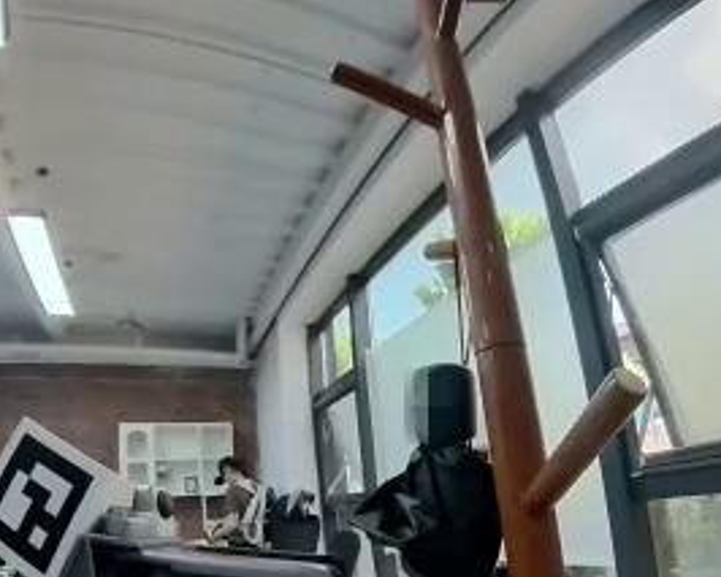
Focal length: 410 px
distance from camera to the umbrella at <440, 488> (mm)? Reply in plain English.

The estimated depth of the umbrella at <440, 488> from the camera is 213 mm.

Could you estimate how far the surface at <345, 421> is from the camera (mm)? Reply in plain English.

The surface at <345, 421> appears at a camera distance of 2813 mm.

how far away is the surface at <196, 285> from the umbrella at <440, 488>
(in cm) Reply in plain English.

The distance of the umbrella at <440, 488> from the surface at <196, 285> is about 350.1 cm.

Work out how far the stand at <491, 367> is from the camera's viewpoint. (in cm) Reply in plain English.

The stand at <491, 367> lies at roughly 22.2 cm from the camera.

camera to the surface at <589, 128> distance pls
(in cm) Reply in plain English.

In camera coordinates, the surface at <589, 128> has a depth of 135.4 cm.

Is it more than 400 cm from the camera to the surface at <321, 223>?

No.

